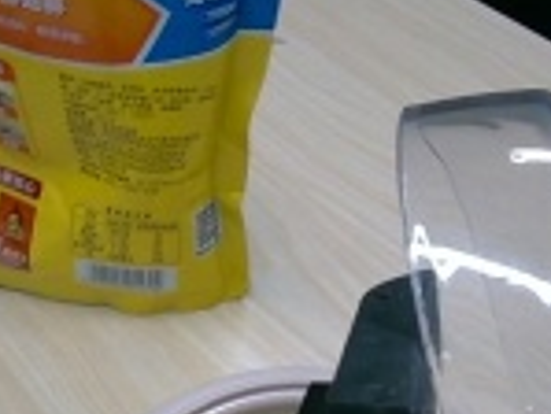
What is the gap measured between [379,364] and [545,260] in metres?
0.02

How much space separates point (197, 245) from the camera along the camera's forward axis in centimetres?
30.3

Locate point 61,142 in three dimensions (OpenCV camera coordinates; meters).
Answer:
(-0.066, -0.020, 0.283)

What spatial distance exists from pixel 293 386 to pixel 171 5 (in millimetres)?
131

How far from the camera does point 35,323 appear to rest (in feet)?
1.02

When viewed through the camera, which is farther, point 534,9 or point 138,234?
point 534,9

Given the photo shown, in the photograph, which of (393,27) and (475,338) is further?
(393,27)

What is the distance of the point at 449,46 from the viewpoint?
0.57 m

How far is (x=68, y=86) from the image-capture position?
26.7cm

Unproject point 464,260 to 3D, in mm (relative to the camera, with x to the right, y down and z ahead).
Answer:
(21, 6, 86)

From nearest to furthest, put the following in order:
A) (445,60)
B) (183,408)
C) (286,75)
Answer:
(183,408)
(286,75)
(445,60)

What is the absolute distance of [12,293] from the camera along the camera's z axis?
323mm

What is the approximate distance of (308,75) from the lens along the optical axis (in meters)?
0.50

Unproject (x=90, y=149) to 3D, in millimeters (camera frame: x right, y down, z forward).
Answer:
(-56, -17, 280)

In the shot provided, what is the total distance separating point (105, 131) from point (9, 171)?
0.156 feet

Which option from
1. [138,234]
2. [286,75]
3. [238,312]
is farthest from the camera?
[286,75]

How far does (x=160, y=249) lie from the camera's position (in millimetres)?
299

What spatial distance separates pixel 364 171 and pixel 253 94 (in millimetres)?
154

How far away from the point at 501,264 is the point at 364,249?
0.28 metres

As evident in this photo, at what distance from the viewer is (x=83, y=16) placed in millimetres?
254

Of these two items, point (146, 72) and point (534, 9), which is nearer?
point (146, 72)

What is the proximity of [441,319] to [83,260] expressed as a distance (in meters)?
0.23

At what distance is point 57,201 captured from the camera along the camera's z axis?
29.7 cm
